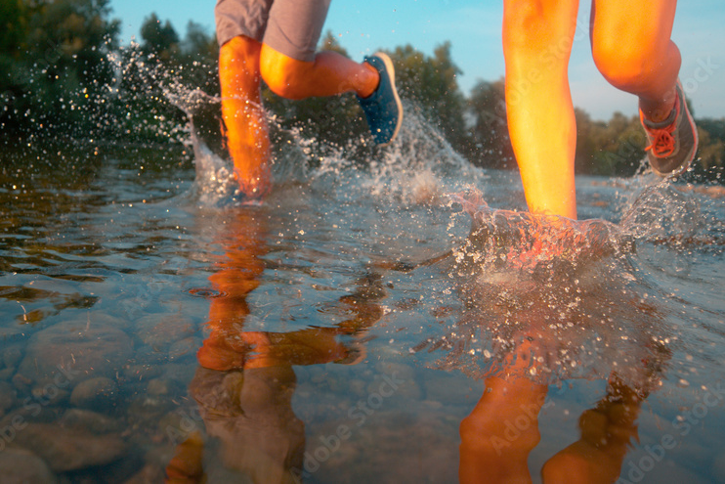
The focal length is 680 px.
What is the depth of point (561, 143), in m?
0.948
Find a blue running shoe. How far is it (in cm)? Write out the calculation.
Location: (382, 102)
Opposite edges: (381, 52), (384, 145)
Span in the image = sqrt((384 - 381)^2 + (145 - 52)^2) = 93 px
True span: about 24.3 cm
Distance from the camera = focal length * true span / span in the image = 680 * 24.3 / 93 = 177.7 cm
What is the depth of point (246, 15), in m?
1.558
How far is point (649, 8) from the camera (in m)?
0.900
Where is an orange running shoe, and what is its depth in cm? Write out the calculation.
Location: (671, 139)
Opposite edges: (665, 176), (679, 81)
Span in the image = sqrt((679 - 665)^2 + (176 - 81)^2) = 96 px
True span: about 17.5 cm
Distance from the camera = focal length * true span / span in the image = 680 * 17.5 / 96 = 124.0 cm
